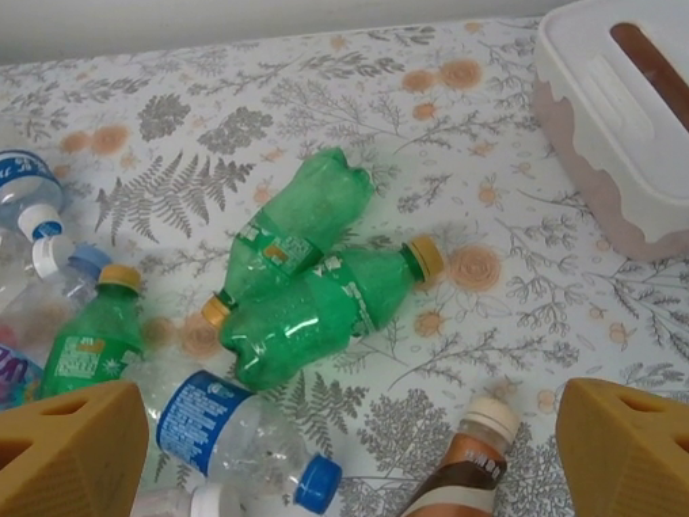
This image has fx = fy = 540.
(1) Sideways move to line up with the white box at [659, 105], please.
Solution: right: 20.6 cm
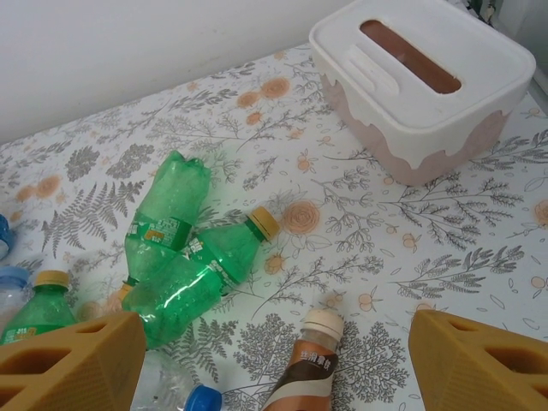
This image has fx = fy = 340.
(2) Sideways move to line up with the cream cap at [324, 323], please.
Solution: right: 3.8 cm
